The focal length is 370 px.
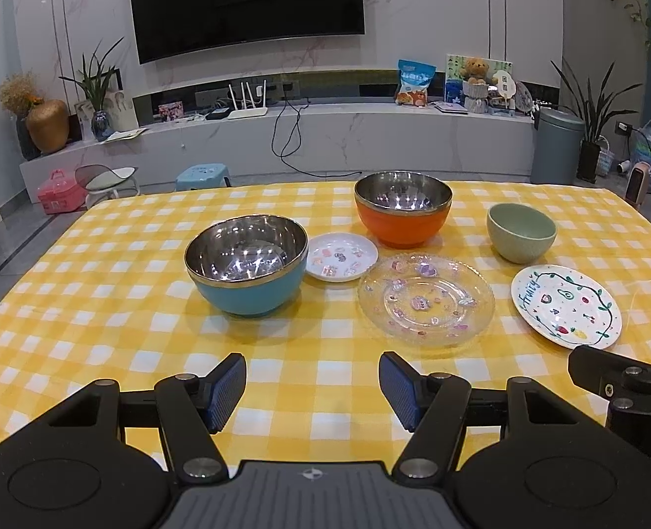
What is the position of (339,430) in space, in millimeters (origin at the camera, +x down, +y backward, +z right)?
(130, -269, 12)

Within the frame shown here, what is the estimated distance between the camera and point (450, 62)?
1.655m

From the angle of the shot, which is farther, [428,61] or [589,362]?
[428,61]

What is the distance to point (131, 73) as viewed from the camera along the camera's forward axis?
1698 mm

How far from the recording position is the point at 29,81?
5.387ft

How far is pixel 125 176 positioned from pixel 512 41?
2091mm

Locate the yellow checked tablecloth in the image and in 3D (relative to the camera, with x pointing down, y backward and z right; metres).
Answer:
[112,298], at (0.042, -0.410, -0.268)

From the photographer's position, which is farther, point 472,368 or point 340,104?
point 340,104

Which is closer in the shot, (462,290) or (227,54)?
(462,290)

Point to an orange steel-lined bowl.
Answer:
(402,207)

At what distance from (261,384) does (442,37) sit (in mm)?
1937

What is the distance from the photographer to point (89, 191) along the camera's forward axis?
1.430m

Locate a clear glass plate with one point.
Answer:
[426, 300]

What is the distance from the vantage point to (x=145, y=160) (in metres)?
1.748

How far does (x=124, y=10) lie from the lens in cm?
146.6

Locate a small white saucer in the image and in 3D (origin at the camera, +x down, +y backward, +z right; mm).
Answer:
(341,256), at (-10, -462, 20)

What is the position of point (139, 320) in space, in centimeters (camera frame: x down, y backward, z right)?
(6.3, -37.8, -21.0)

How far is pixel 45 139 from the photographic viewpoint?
1695 mm

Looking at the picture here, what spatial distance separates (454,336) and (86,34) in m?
2.403

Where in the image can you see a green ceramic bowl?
(520, 232)

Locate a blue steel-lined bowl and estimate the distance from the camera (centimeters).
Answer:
(246,264), 39.5 centimeters

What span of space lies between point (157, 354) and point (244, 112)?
5.440ft

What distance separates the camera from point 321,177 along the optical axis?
1.750m
